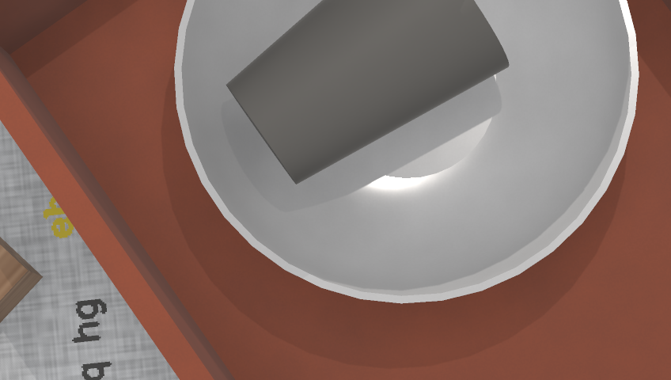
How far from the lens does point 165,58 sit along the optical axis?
1007 millimetres

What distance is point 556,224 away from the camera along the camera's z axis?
0.953 m

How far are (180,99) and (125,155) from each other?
0.062 m

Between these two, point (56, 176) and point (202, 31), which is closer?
point (56, 176)

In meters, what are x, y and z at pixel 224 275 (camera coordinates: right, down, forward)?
(-0.047, 0.036, 0.996)

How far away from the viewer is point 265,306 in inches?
39.12

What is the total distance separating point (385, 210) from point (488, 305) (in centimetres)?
5.9

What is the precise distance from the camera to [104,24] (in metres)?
1.010

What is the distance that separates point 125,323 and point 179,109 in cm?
10.4

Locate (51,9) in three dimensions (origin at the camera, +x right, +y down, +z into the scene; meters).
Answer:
(-0.119, -0.075, 0.989)

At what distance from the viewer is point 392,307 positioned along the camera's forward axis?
3.252ft

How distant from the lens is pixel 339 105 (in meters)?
0.936

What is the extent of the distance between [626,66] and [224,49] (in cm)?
16.6

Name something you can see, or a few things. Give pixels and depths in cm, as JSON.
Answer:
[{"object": "cup", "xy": [362, 74], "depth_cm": 93.3}]

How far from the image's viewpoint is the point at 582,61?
38.48 inches

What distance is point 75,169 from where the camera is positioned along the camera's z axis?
92.1 centimetres

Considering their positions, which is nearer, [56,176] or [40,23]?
[56,176]
